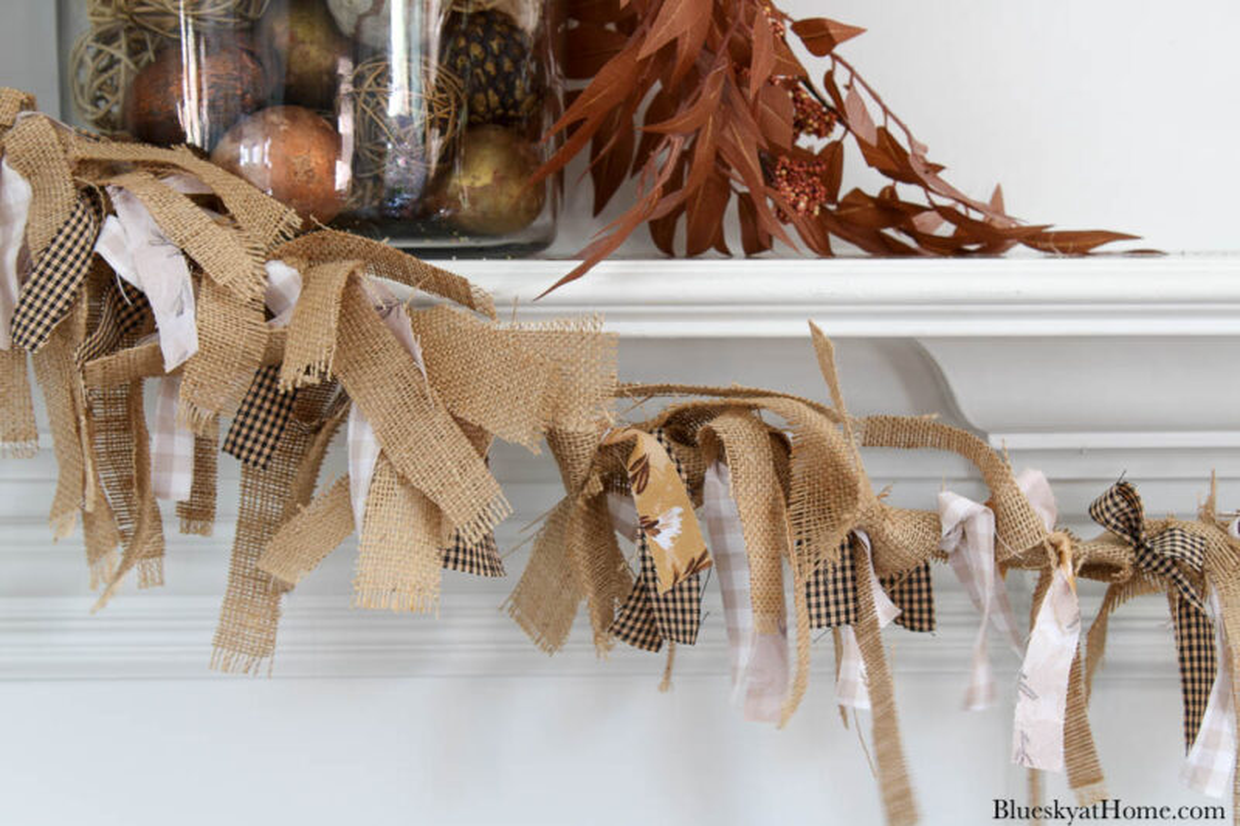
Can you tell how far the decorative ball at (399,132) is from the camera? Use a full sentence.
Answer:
Seen from the camera, the decorative ball at (399,132) lies at a depth of 90.4 centimetres.
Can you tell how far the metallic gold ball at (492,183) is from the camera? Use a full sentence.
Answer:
Seen from the camera, the metallic gold ball at (492,183) lies at a depth of 93.3 centimetres.
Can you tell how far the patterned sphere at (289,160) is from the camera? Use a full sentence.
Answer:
Seen from the camera, the patterned sphere at (289,160) lies at a depth of 88.9 centimetres.
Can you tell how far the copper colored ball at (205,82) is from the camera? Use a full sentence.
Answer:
Seen from the camera, the copper colored ball at (205,82) lies at a depth of 89.9 centimetres.
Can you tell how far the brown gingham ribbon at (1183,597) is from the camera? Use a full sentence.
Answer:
Seen from the camera, the brown gingham ribbon at (1183,597) lies at a depth of 98.2 centimetres.
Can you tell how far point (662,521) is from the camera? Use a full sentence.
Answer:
Seen from the camera, point (662,521) lies at a depth of 89.7 centimetres.
